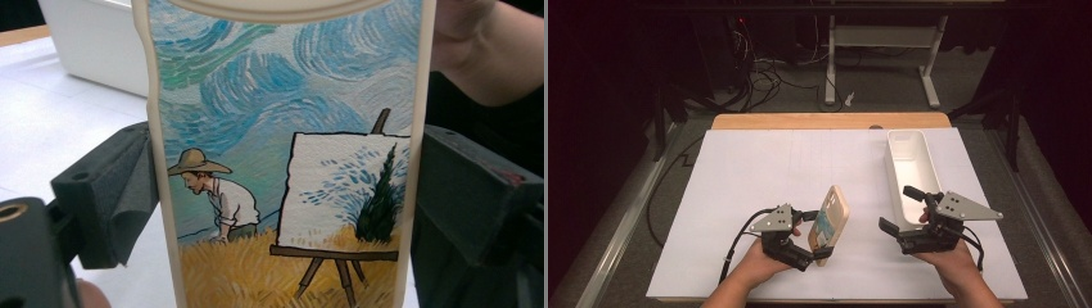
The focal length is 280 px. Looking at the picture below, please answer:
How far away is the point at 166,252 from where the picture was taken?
17.4 cm

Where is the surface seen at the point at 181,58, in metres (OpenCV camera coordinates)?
(-0.023, -0.024, 0.070)

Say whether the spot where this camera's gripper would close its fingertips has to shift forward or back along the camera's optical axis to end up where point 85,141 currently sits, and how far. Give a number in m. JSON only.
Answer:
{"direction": "forward", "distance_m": 0.133}

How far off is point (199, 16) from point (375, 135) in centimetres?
5.5

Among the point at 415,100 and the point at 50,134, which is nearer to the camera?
the point at 415,100

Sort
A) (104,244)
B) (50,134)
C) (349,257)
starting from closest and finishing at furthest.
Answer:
(104,244) < (349,257) < (50,134)

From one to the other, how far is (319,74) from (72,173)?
0.206 ft

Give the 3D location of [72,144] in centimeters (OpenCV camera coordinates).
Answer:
(-17.0, -0.8, 23.6)

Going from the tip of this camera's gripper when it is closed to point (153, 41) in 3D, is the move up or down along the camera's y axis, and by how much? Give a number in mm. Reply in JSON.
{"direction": "up", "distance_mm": 23}

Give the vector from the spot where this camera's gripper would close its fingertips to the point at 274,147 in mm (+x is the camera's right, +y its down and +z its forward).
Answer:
(-4, 3, -32)

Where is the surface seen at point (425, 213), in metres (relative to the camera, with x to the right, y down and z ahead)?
(0.045, 0.017, 0.081)

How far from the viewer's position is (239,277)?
85mm

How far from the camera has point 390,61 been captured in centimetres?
7.3

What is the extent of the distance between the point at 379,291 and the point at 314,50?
77 millimetres

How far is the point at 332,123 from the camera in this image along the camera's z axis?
0.247 feet

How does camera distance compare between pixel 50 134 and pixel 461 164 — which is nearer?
pixel 461 164

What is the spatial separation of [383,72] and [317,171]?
3.1 cm

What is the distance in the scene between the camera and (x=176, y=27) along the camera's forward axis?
0.222ft

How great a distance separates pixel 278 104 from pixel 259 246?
0.137 feet

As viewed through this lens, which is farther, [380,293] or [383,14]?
[380,293]

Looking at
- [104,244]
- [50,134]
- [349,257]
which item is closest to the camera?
[104,244]

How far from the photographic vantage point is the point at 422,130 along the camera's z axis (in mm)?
78

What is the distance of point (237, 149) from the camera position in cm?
7.6

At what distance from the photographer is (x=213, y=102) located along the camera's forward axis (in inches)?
2.84

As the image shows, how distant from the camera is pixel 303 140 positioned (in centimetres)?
7.6

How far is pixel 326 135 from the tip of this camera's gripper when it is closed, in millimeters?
33
